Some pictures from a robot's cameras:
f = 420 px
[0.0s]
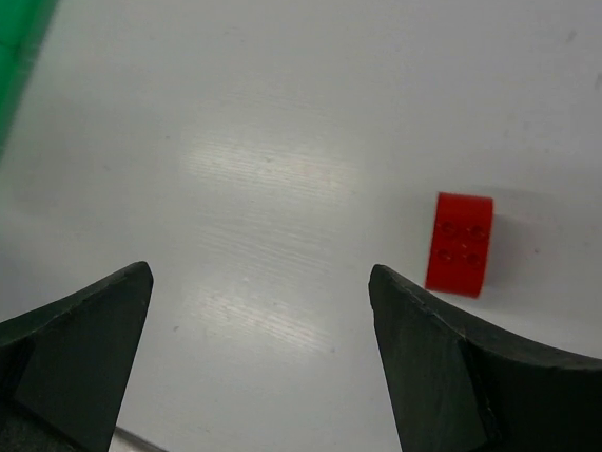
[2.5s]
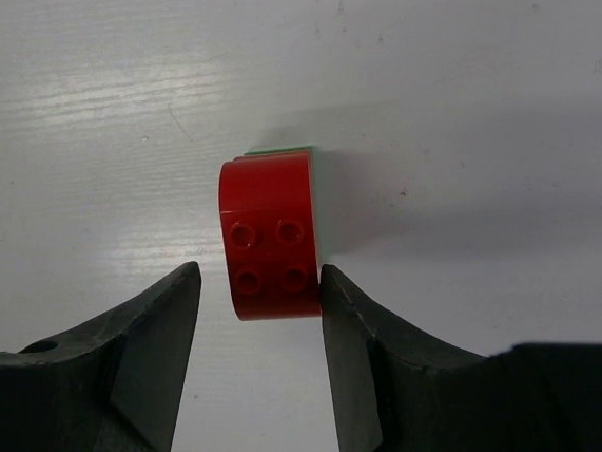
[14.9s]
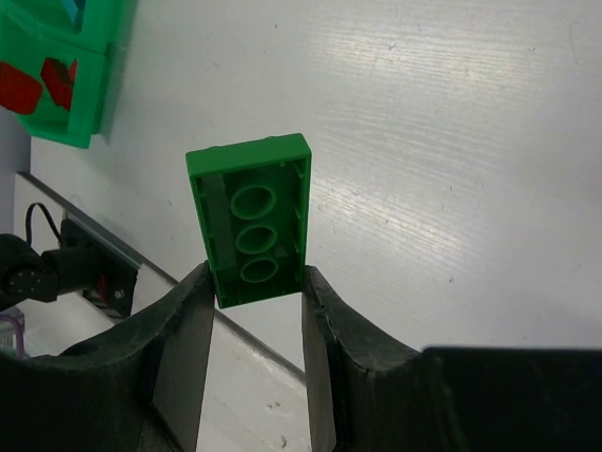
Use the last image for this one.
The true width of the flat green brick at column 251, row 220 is 31 millimetres.
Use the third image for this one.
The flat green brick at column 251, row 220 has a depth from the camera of 118 millimetres.
